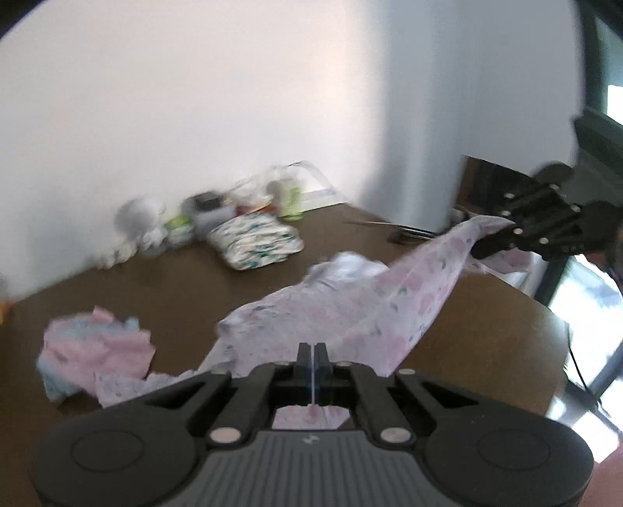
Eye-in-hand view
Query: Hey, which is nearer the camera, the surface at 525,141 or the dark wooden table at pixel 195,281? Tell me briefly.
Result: That's the dark wooden table at pixel 195,281.
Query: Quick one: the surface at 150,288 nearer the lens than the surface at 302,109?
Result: yes
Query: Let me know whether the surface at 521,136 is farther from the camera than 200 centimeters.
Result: no
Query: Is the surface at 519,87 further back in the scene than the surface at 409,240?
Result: yes
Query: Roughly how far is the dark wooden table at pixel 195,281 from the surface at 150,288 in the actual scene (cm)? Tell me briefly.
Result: Around 9.0 centimeters, point to point.
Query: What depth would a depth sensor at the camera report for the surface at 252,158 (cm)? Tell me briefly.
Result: Maybe 68.7 centimeters.
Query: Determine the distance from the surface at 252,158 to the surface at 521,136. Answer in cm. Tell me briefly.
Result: Roughly 108.1 centimeters.
